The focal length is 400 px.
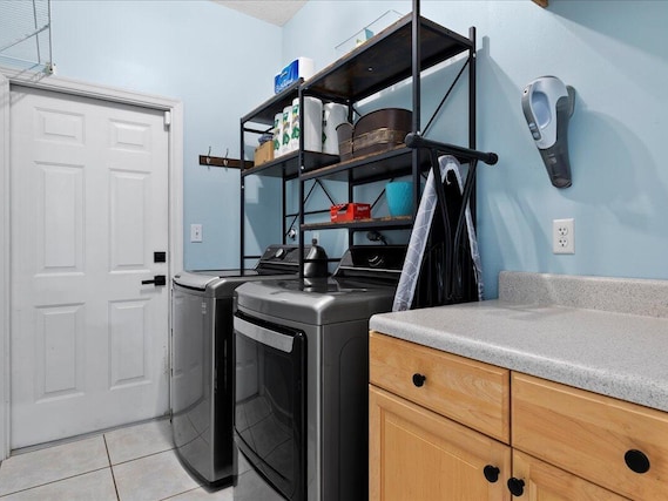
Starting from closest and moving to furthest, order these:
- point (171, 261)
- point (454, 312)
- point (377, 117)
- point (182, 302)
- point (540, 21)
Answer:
point (454, 312)
point (540, 21)
point (377, 117)
point (182, 302)
point (171, 261)

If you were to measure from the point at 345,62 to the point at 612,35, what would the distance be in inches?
40.1

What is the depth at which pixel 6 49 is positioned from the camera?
7.22ft

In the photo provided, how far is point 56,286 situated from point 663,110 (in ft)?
9.38

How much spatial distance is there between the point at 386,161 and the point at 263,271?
115 cm

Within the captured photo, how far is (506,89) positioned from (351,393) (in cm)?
123

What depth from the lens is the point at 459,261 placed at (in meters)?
1.43

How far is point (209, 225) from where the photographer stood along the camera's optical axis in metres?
2.80

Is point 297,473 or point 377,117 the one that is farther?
point 377,117

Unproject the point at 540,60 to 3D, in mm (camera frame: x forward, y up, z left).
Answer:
(1393, 669, -728)

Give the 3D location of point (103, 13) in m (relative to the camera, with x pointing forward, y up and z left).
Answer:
(2.43, 1.39, 1.35)

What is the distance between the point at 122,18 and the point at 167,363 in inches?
84.4

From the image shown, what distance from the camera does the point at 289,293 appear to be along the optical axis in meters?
1.37

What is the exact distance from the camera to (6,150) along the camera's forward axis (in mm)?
2190

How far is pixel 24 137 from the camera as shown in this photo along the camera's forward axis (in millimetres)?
2269

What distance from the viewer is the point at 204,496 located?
1839 millimetres

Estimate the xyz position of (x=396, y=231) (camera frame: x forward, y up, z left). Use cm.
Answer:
(199, 9, -31)

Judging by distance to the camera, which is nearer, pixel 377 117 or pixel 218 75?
pixel 377 117

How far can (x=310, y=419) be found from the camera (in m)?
1.23

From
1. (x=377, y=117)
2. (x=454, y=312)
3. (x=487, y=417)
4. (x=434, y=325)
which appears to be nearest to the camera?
(x=487, y=417)

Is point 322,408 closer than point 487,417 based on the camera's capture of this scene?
No

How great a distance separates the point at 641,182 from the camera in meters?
1.14

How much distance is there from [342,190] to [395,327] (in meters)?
1.48
